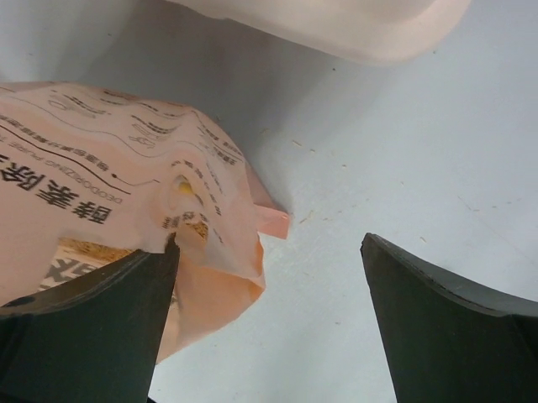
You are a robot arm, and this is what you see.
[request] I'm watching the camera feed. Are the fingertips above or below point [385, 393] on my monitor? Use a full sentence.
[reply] In the picture, the fingertips are above point [385, 393].
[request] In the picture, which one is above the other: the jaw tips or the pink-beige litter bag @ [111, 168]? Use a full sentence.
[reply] The pink-beige litter bag @ [111, 168] appears above the jaw tips in the picture.
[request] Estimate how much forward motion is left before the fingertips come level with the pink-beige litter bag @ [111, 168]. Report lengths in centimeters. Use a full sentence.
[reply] Depth-wise, along the approach, the pink-beige litter bag @ [111, 168] lies in front of the fingers by 1.7 cm.
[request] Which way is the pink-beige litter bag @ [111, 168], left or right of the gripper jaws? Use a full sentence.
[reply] The lateral correction needed for the pink-beige litter bag @ [111, 168] is to the left.
